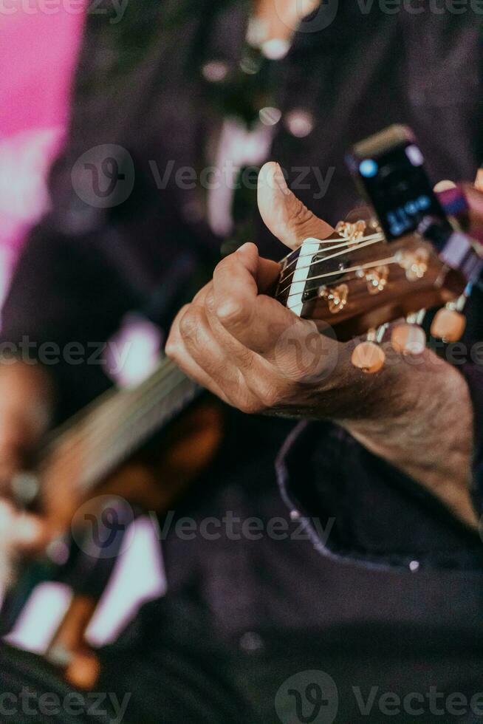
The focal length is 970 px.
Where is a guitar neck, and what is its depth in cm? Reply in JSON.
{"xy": [118, 425], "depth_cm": 90.7}
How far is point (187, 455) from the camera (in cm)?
92.8
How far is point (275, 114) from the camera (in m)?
0.93
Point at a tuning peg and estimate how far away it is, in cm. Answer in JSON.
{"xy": [451, 319], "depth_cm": 54.7}
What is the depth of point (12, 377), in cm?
99.7
